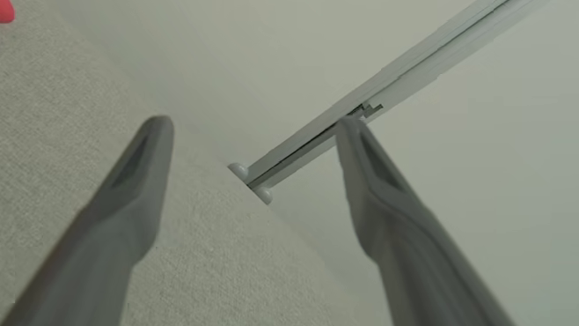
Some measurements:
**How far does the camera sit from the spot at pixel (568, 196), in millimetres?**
846 millimetres.

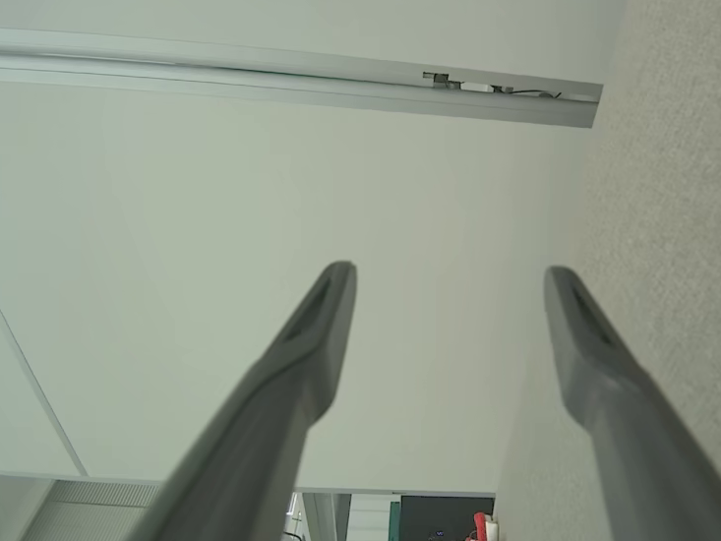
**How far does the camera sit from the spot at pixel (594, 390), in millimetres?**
72 millimetres.

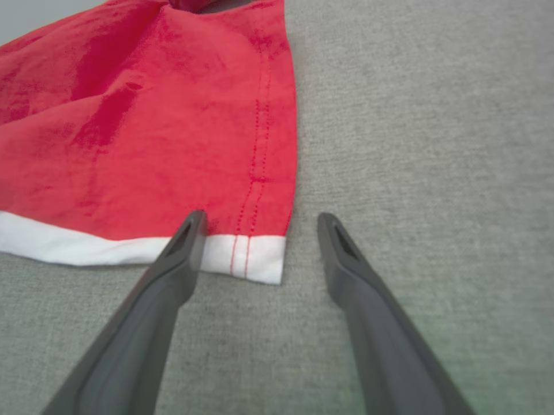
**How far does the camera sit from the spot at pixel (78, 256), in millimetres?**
113 millimetres.

